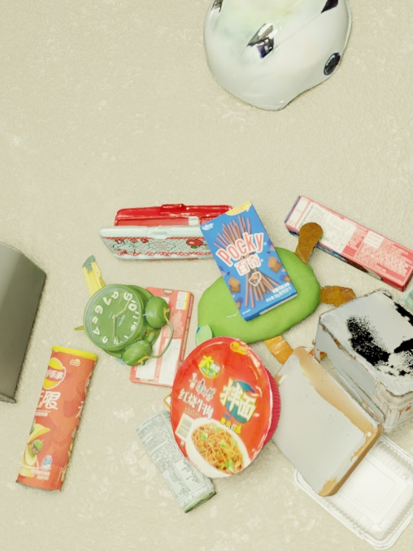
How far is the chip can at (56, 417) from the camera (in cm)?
114.6
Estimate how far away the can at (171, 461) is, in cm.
110.6
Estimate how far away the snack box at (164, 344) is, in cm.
116.7
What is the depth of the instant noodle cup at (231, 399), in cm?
105.2
